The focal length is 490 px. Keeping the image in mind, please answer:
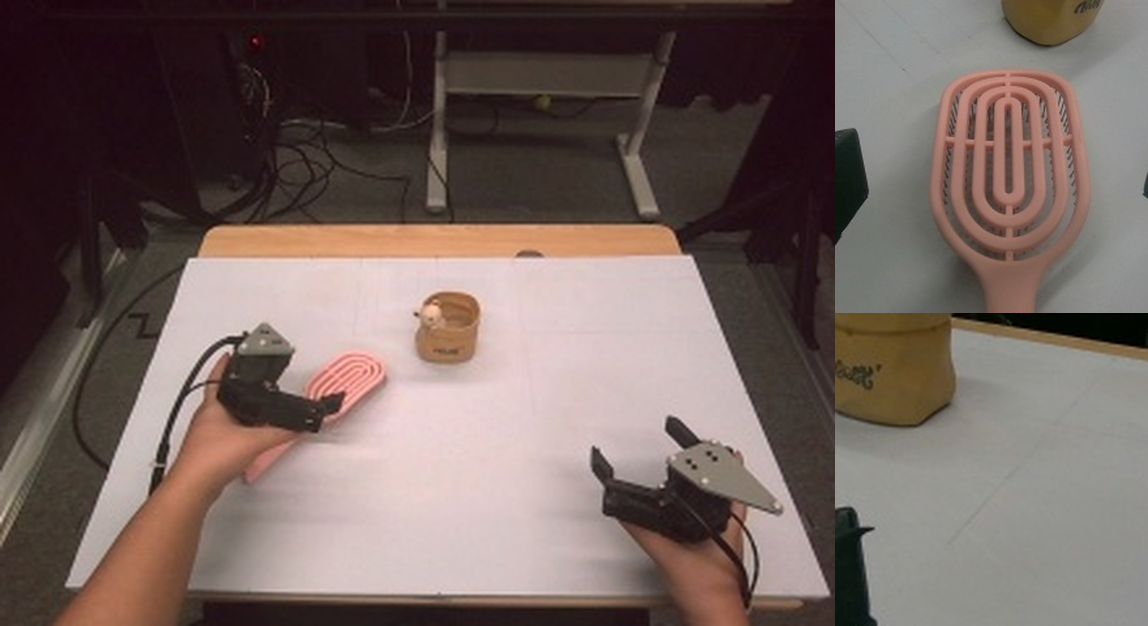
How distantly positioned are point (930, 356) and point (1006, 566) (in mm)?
152

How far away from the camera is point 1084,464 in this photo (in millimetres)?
271

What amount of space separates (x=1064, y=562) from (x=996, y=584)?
1.21 inches

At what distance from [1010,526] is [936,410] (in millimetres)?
127

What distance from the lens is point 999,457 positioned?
278mm

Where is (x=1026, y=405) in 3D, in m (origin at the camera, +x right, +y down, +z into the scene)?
(0.025, -0.043, 0.339)

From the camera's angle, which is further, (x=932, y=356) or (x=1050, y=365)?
(x=1050, y=365)

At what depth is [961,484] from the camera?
0.257 m

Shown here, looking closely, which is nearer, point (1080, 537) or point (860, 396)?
point (1080, 537)

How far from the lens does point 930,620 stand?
0.586ft

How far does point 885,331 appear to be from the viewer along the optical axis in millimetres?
283

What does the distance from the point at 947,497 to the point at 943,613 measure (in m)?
0.077

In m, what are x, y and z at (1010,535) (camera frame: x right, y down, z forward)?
(0.009, 0.030, 0.219)

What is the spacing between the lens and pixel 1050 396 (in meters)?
0.351

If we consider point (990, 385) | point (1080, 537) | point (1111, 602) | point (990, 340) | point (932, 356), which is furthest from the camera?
point (990, 340)

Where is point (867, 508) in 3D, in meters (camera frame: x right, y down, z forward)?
(-0.058, 0.019, 0.240)

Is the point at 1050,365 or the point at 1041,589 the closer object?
the point at 1041,589

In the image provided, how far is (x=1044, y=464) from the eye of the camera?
0.272 metres

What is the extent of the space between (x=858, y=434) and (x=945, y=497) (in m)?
0.088

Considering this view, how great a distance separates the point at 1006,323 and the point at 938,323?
6.043 feet

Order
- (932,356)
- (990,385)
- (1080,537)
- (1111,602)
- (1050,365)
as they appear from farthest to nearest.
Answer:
(1050,365) → (990,385) → (932,356) → (1080,537) → (1111,602)

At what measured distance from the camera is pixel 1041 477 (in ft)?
0.853

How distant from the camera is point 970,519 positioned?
0.754 ft
